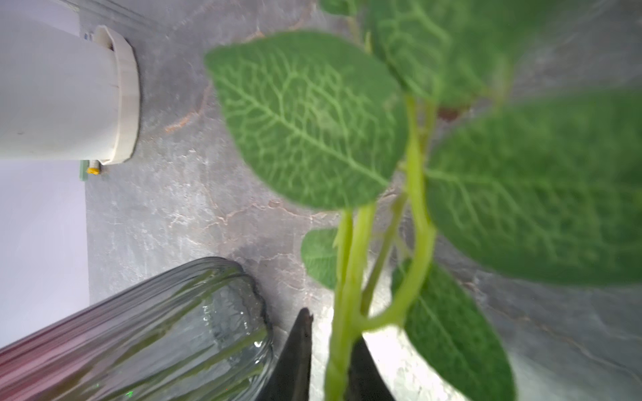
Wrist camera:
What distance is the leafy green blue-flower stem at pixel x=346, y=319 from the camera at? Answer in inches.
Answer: 3.0 in.
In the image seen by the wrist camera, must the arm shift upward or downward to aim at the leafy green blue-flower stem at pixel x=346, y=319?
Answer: Up.
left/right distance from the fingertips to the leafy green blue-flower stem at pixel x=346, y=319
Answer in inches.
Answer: 0.3 in to the right.
